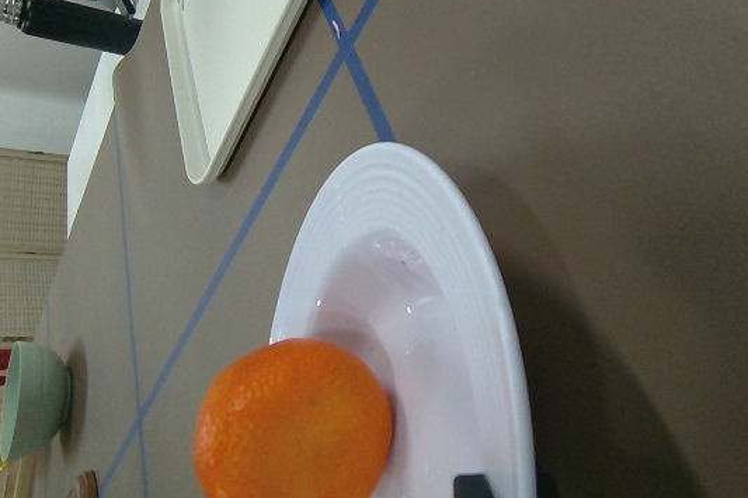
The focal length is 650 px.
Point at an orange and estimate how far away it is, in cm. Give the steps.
Location: (295, 421)
Opposite edges: (198, 419), (390, 419)
Size in the image = 390 - 198 = 192 px
True size ~ 6.4 cm
Depth = focal length * true size / size in the image = 650 * 6.4 / 192 = 21.7 cm
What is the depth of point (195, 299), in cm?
47.2
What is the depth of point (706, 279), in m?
0.169
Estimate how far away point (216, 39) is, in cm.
50.3
